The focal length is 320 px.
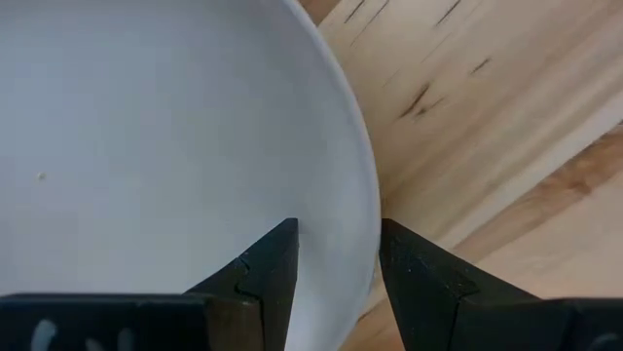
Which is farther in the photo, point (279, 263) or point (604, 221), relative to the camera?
point (604, 221)

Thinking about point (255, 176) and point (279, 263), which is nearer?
point (279, 263)

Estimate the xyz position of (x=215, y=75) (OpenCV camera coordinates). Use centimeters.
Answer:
(-3.0, -3.1, 9.5)

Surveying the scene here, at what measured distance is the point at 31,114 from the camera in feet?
0.332

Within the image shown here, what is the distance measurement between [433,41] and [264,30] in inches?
1.94

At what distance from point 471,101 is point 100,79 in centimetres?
11.5

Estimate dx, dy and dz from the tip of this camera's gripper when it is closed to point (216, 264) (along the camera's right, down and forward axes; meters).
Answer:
(-0.047, 0.014, 0.010)

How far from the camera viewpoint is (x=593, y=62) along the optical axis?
9.3cm

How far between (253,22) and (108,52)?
0.150 ft

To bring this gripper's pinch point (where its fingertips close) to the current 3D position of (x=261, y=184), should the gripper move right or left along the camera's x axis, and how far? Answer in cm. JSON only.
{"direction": "left", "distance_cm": 2.8}

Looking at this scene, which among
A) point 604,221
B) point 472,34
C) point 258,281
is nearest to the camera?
point 258,281

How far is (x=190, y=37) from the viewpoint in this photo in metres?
0.091

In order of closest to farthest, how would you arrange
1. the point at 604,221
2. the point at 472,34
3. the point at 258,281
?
the point at 258,281 → the point at 472,34 → the point at 604,221

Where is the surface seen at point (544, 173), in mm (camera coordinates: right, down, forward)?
(78, -2, 105)

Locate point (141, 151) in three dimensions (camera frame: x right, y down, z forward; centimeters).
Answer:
(-5.7, -0.9, 10.5)

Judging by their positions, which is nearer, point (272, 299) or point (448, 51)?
point (272, 299)

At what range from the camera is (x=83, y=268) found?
0.122 m

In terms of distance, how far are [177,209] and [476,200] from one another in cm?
10.5

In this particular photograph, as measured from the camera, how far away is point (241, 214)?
0.367 ft

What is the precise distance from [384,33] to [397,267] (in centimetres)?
6.7

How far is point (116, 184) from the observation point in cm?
10.9

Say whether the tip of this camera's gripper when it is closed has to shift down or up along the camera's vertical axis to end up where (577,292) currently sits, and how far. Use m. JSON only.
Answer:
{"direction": "down", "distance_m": 0.026}

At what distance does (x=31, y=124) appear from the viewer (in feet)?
0.335

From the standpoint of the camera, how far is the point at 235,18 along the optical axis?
8.8 centimetres

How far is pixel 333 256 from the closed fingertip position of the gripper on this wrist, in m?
0.009

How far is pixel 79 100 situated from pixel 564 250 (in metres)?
0.175

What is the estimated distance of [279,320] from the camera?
0.074 metres
